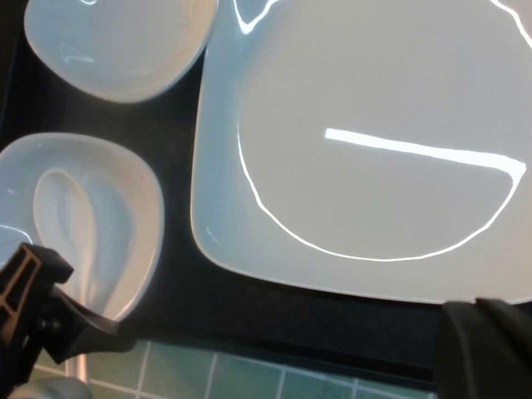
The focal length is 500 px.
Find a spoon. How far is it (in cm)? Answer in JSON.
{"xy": [64, 215], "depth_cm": 34.1}
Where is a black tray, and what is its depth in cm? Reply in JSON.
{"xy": [281, 315], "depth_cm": 33.3}
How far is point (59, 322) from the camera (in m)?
0.246
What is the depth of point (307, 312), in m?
0.331
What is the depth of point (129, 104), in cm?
36.2
